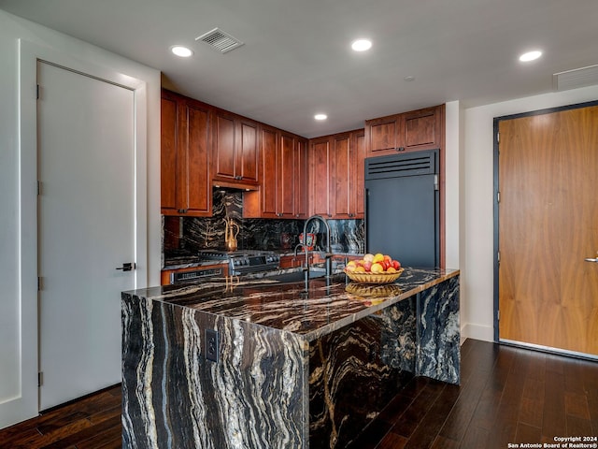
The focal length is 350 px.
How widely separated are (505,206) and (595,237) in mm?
770

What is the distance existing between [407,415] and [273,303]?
1.39 meters

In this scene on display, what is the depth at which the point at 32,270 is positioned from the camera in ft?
7.16

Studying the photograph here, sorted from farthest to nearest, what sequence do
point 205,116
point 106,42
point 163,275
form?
1. point 205,116
2. point 163,275
3. point 106,42

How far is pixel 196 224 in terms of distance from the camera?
403 centimetres

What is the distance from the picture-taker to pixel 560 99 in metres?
3.29

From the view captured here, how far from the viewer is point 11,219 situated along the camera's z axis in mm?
2102

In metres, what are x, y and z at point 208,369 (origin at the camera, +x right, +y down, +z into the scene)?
(-0.36, 0.57, 1.37)

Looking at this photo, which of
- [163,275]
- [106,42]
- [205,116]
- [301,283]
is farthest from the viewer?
[205,116]

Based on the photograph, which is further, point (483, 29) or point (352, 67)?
point (352, 67)

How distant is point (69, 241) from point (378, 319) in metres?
2.14

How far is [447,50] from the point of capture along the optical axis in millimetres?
2482

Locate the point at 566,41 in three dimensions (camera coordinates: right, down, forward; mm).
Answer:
(1817, -1240, 2361)

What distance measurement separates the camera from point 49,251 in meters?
2.28

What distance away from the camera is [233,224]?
4.46 meters

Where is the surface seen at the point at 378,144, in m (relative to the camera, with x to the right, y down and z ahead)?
(0.92, -0.92, 4.03)

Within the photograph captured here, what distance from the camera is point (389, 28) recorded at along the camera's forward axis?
87.2 inches

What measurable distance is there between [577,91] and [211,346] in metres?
3.85

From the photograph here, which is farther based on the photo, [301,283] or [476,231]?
[476,231]

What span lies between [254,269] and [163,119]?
1697mm

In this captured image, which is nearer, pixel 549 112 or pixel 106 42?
pixel 106 42

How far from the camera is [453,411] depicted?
2.27 metres

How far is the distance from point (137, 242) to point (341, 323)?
204cm
